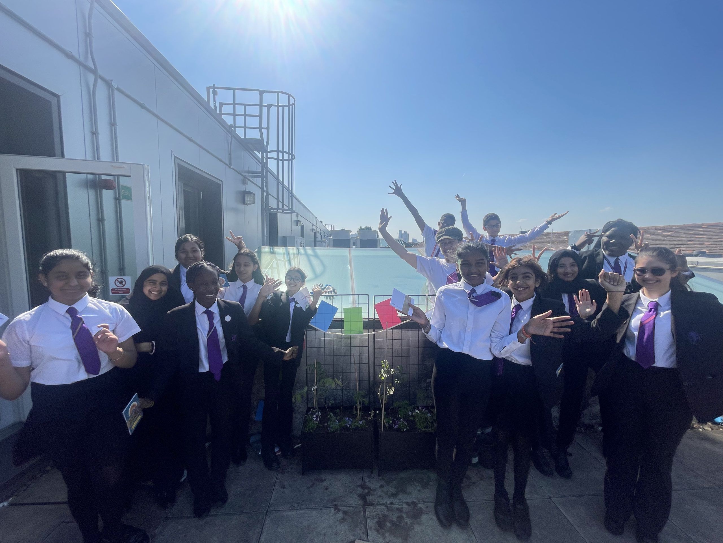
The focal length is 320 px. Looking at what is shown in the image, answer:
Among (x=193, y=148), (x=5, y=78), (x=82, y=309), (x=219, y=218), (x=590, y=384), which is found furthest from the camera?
(x=219, y=218)

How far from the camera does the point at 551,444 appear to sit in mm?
2748

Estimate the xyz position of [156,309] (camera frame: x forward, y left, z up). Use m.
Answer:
(2.56, 1.64, -0.31)

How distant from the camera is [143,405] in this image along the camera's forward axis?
2238 millimetres

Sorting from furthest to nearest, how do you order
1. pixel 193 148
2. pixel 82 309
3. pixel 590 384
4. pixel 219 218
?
pixel 219 218
pixel 193 148
pixel 590 384
pixel 82 309

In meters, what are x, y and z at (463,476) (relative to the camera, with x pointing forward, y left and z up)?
(2.47, -0.79, -1.59)

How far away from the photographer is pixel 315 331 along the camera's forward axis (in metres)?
3.30

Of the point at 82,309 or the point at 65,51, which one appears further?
the point at 65,51

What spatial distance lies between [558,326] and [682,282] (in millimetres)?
1020

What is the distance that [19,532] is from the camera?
7.40ft

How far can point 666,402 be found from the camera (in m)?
2.18

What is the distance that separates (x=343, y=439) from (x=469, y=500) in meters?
1.15

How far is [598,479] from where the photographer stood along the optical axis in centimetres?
289

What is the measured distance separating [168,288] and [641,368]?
144 inches

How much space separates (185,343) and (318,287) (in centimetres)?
116

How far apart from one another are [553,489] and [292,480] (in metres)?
2.28

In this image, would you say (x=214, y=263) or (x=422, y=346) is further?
(x=214, y=263)

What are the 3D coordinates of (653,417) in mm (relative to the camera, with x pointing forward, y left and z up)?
(2227, -2041, -1019)

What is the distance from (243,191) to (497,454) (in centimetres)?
729

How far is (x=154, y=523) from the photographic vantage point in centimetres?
238

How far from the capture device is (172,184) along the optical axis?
459cm

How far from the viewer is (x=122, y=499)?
7.18 feet

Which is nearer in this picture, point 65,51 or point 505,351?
point 505,351
